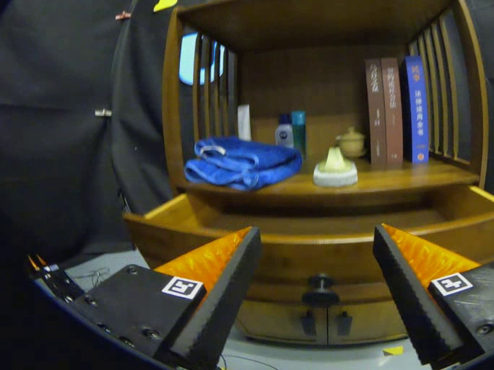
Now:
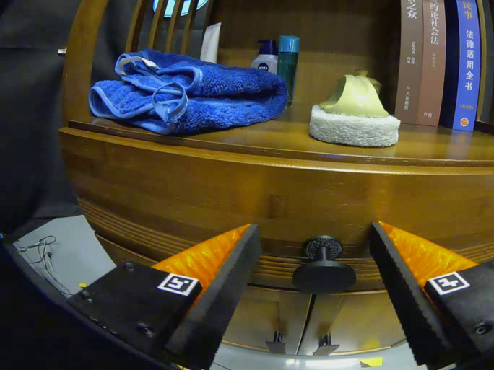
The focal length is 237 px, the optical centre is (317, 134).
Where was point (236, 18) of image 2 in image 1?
[255, 93]
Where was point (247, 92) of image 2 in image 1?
[280, 162]
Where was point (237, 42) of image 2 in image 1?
[261, 112]
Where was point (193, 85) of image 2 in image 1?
[255, 165]
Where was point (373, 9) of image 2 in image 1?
[354, 75]
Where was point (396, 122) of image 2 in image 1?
[354, 173]
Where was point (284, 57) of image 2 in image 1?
[296, 127]
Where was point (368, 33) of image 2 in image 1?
[353, 95]
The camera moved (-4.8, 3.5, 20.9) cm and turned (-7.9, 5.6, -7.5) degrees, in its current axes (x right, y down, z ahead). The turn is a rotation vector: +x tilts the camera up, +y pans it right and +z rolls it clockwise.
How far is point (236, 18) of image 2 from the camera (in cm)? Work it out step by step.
Match in image 1: (255, 93)
Lens distortion: too large to triangulate
Depth by eye ≈ 44.6 cm
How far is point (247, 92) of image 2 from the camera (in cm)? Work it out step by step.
Match in image 1: (280, 162)
Lens distortion: too large to triangulate
Depth by eye ≈ 22.5 cm
